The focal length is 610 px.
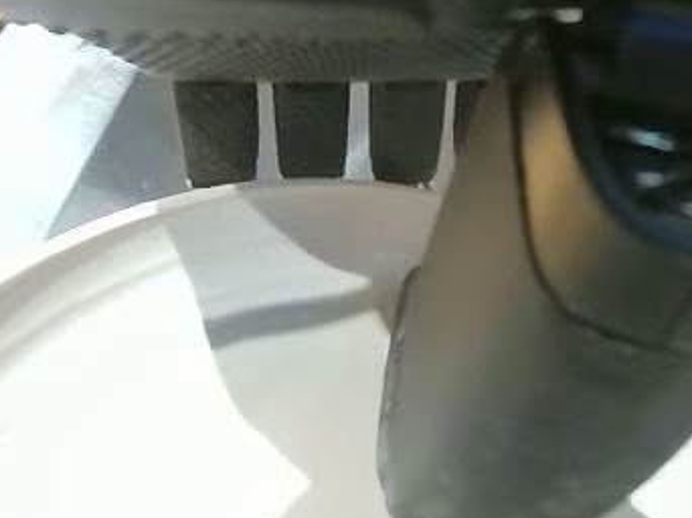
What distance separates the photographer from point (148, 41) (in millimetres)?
75

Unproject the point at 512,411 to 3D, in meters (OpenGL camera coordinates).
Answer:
(0.019, -0.018, -0.071)

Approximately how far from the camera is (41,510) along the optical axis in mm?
112

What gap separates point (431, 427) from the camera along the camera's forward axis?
8.3 cm

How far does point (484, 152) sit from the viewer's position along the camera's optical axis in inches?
2.51

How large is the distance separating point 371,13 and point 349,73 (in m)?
0.022

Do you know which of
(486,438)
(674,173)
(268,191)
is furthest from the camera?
(268,191)

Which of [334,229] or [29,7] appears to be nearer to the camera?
[29,7]

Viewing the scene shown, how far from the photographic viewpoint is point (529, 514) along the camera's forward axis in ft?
0.277

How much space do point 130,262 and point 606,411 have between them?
0.082 meters

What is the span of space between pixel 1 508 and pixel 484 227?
0.322 feet

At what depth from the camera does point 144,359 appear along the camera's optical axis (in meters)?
0.119

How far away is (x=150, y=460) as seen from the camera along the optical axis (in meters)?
0.119

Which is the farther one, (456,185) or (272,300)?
(272,300)

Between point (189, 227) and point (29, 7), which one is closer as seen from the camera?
point (29, 7)

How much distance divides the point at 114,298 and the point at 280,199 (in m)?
0.036

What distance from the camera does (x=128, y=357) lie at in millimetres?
118

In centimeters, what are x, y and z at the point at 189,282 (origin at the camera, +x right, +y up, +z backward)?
(-2.9, -0.4, -11.6)

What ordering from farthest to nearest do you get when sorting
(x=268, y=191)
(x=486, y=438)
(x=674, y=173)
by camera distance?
1. (x=268, y=191)
2. (x=486, y=438)
3. (x=674, y=173)

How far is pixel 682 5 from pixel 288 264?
78mm

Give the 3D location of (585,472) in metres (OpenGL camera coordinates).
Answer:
(0.029, -0.026, -0.075)

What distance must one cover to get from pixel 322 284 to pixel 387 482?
37 mm

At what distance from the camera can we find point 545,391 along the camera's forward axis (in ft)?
0.218
